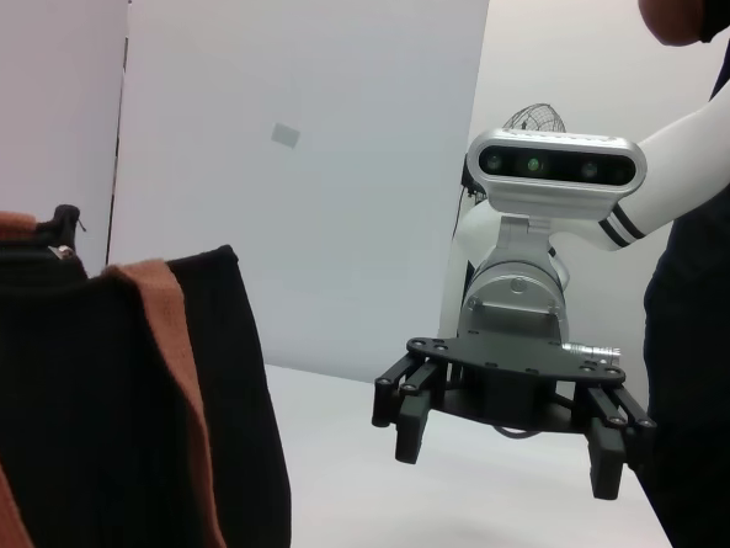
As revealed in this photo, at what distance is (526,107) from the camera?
5.862 feet

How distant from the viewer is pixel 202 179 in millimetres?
854

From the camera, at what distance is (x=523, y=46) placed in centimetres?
176.2

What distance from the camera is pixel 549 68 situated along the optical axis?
5.784ft

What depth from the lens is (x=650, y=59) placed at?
5.707 feet

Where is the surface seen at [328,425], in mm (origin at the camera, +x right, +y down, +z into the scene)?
(-35, 143, 705)

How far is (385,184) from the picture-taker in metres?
0.83

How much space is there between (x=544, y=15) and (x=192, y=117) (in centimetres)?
116.3

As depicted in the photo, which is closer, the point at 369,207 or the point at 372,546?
the point at 372,546

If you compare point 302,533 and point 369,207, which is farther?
point 369,207

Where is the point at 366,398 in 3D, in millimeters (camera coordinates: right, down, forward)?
(1, 134, 805)

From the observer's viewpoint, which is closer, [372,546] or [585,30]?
[372,546]

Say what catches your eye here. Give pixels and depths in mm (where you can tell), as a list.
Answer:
- bag [89, 405]
- white wall panel [299, 160]: 837 mm

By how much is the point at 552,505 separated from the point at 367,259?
1.136ft

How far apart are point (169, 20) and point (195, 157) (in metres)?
0.15

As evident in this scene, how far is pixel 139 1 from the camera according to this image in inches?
33.04

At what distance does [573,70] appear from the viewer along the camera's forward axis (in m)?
1.76

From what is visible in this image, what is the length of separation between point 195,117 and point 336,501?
48.7 cm
